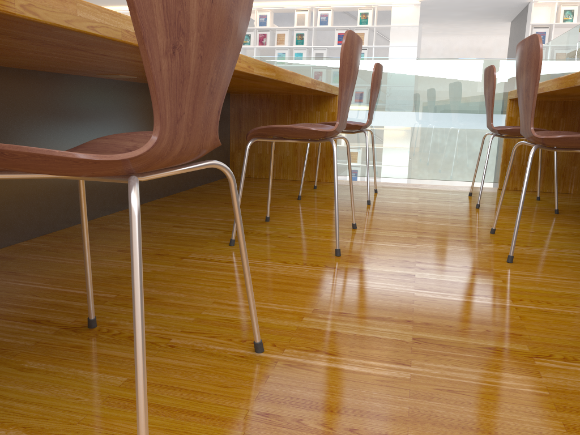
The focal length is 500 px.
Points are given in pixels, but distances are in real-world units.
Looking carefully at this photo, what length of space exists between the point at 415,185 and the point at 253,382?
2621mm

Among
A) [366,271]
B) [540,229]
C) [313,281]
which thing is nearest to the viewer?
[313,281]

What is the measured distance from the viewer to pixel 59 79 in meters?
1.77

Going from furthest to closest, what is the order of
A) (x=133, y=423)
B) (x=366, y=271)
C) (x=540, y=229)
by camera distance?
(x=540, y=229) → (x=366, y=271) → (x=133, y=423)

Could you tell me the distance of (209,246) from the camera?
167 centimetres

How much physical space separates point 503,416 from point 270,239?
3.67 ft

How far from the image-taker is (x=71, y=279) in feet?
4.31

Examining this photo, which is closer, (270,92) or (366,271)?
(366,271)

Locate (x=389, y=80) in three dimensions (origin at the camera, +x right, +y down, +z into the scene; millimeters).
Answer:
(637, -880, 3220)

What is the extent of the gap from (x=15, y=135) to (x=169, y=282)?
763 millimetres

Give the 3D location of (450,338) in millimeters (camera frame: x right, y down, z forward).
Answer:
(327, 247, 1027)

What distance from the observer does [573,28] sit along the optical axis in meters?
4.57

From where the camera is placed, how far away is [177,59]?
59 centimetres

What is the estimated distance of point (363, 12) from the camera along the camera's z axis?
8673 millimetres

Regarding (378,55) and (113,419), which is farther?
(378,55)

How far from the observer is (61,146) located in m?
1.81

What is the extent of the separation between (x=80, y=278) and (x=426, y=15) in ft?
32.2

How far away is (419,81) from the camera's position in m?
3.19

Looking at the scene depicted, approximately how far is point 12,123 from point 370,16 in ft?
26.5

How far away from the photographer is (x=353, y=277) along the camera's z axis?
1.40 m

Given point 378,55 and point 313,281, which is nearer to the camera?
point 313,281

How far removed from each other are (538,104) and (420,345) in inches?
101

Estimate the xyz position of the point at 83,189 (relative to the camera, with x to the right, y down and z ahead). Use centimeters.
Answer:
(-38, -5, 92)
